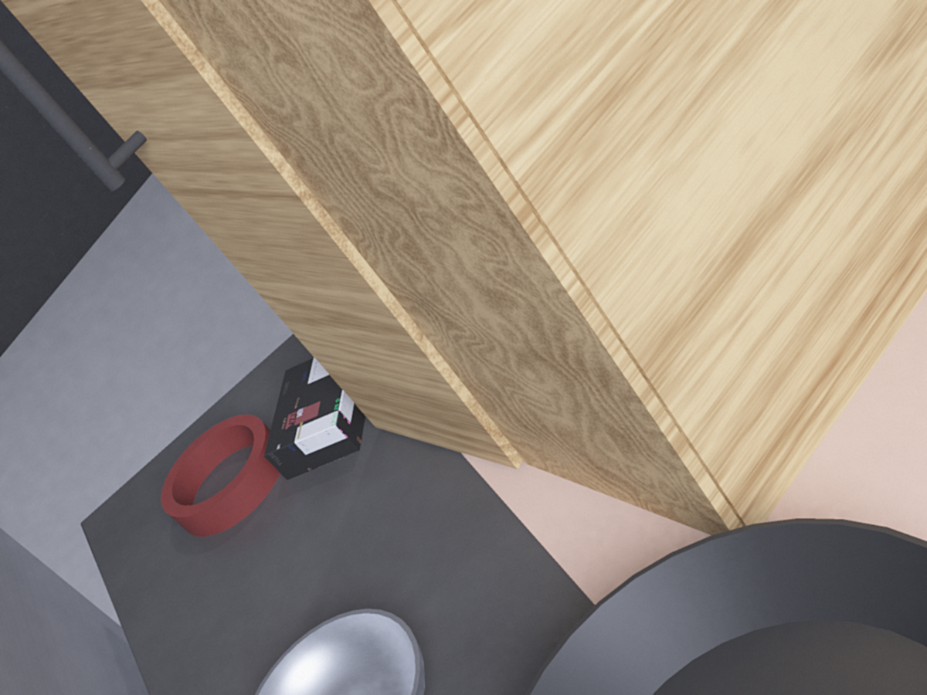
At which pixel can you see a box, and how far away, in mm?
(312, 422), 859 mm

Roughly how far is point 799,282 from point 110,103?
0.39 meters

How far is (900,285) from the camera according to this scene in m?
0.65

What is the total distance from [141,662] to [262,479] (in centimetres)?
15.0

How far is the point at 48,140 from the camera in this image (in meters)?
3.85

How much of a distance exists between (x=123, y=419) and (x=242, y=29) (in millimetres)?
2543

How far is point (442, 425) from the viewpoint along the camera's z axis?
76.5 centimetres

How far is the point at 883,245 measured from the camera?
24.98 inches

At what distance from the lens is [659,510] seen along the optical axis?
0.65m

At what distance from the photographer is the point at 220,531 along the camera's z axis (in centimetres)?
87.9

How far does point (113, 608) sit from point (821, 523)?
81.74 inches

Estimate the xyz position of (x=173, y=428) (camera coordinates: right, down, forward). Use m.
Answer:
(-0.662, 0.186, 2.768)

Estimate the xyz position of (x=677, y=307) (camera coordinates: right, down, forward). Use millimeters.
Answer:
(97, -18, 550)

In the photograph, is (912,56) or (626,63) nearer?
(626,63)

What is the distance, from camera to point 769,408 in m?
0.60

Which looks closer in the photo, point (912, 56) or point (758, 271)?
point (758, 271)

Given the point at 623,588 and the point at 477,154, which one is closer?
the point at 477,154

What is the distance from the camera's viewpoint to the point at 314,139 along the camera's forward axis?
56.6 centimetres
